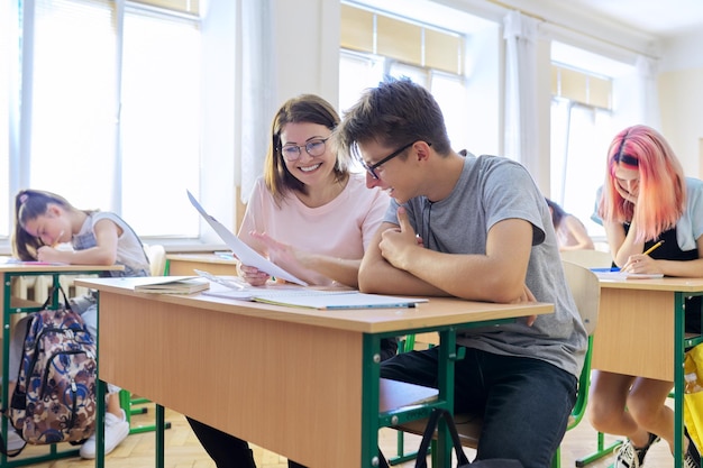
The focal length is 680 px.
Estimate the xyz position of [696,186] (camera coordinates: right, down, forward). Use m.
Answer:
(1.17, -0.16, 2.31)

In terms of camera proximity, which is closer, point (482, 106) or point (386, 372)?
point (386, 372)

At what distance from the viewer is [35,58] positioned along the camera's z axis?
3.63 meters

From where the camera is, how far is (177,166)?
14.2ft

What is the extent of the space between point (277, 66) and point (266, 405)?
3.31 m

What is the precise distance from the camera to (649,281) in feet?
6.75

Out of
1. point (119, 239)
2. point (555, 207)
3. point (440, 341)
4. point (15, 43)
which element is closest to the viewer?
point (440, 341)

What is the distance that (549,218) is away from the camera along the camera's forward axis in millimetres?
1389

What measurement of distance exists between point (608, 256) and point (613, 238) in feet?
1.59

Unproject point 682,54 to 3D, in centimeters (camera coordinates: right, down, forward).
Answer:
(365, -198, 755)

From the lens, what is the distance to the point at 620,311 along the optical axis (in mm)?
2148

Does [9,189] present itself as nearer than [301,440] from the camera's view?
No

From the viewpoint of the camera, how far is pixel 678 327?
77.5 inches

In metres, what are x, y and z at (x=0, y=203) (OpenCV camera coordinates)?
(-1.85, -0.16, 3.60)

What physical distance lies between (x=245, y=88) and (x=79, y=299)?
1656 mm

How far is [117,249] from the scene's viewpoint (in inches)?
117

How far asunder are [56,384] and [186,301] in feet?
4.43

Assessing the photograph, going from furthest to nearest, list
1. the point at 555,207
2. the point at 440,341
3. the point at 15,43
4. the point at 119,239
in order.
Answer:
the point at 555,207 → the point at 15,43 → the point at 119,239 → the point at 440,341

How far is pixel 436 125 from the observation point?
1.38m

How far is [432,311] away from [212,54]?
3.61 m

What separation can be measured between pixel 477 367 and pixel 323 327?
1.50 ft

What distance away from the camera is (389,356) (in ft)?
5.69

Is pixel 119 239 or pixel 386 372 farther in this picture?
pixel 119 239
